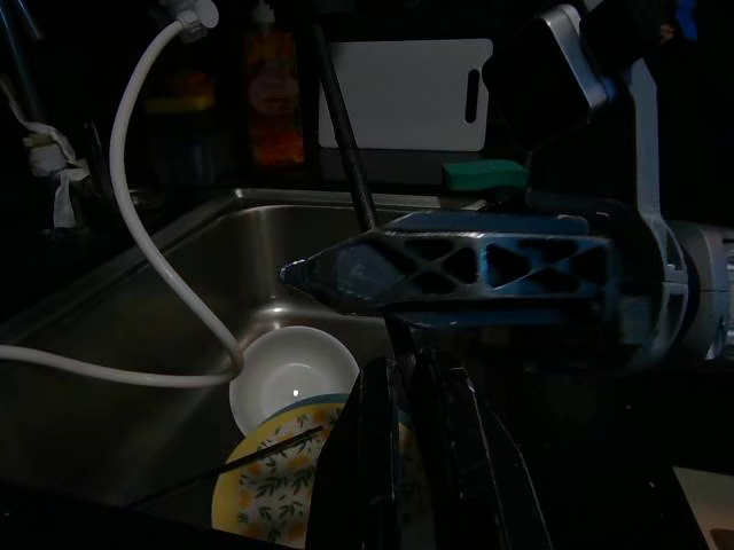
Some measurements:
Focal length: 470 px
Q1. What's the 3D distance the spot at pixel (x=374, y=251) to the spot at pixel (x=564, y=49), in cm? No need to be exact. Write numbers in words.
A1. Eight centimetres.

Q2. The spot at pixel (x=544, y=152) is further than the spot at pixel (x=374, y=251) by how much, in cm? No need to be exact. Write numbers in words.
A2. Five centimetres.

Q3. Let me know the depth of the spot at pixel (x=369, y=234). Give it in cm. No need to be exact. Write numbers in words.
A3. Ten centimetres.

Q4. Estimate how far the spot at pixel (x=248, y=277) lies from the spot at pixel (x=369, y=234) in the physical scene. Give it in cm. No need to be exact. Write numbers in words.
A4. Sixty-one centimetres.

Q5. is the spot at pixel (x=564, y=49) closer than 6 centimetres to the camera
A5. No.

Q6. Determine whether the spot at pixel (x=365, y=246) or the spot at pixel (x=263, y=423) is closer to the camera.
A6. The spot at pixel (x=365, y=246).

Q7. Any idea how far the spot at pixel (x=263, y=423) is from the spot at pixel (x=365, y=246), in cm? No need to be exact. Write numbers in words.
A7. Forty-seven centimetres.

